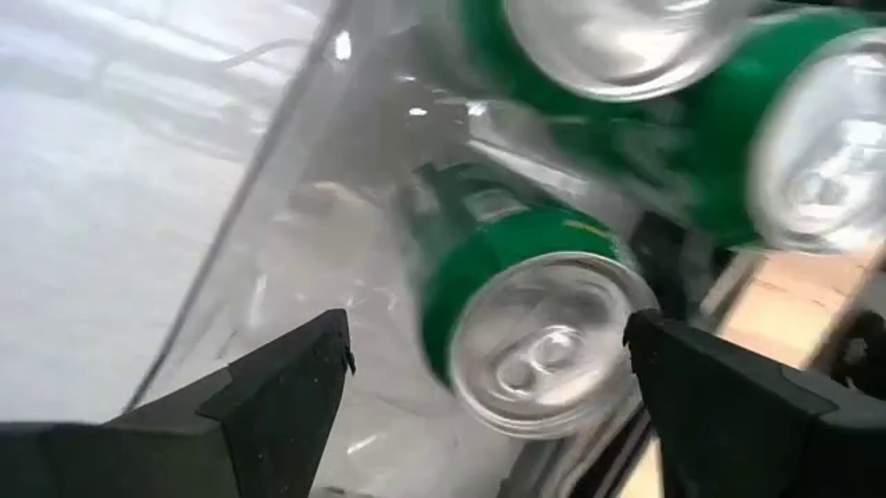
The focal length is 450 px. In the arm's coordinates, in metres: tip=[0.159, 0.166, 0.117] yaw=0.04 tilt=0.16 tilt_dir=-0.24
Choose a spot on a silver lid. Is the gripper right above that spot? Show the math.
Silver lid: at (817, 199)
Going straight down, the gripper lands at: (433, 186)
Gap right in the picture ≈ 0.097 m
Gap up in the picture ≈ 0.023 m, ignoring height (the point only appears below the landing spot because of the viewpoint)
Picture right, in the arm's axes = (cos(yaw), sin(yaw)) = (cos(0.04), sin(0.04)) = (0.999, 0.040)
Picture up, in the arm's axes = (-sin(yaw), cos(yaw)) = (-0.040, 0.999)
Move = gap right × picture right + gap up × picture up = 0.097 × (0.999, 0.040) + 0.023 × (-0.040, 0.999) = (0.096, 0.027) m
New position = tip + move = (0.159, 0.166) + (0.096, 0.027) = (0.255, 0.193) m
Length of the move = √(0.096² + 0.027²) = 0.100 m
Lined up (within 0.02 m)? 0.100 ≥ 0.02, so no
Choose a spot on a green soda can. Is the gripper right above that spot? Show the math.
Green soda can: at (745, 152)
Going straight down, the gripper lands at: (433, 186)
Gap right in the picture ≈ 0.071 m
Gap up in the picture ≈ 0.037 m
Picture right, in the arm's axes = (cos(yaw), sin(yaw)) = (cos(0.04), sin(0.04)) = (0.999, 0.040)
Picture up, in the arm's axes = (-sin(yaw), cos(yaw)) = (-0.040, 0.999)
Move = gap right × picture right + gap up × picture up = 0.071 × (0.999, 0.040) + 0.037 × (-0.040, 0.999) = (0.069, 0.040) m
New position = tip + move = (0.159, 0.166) + (0.069, 0.040) = (0.228, 0.206) m
Length of the move = √(0.069² + 0.040²) = 0.080 m
Lined up (within 0.02 m)? 0.080 ≥ 0.02, so no
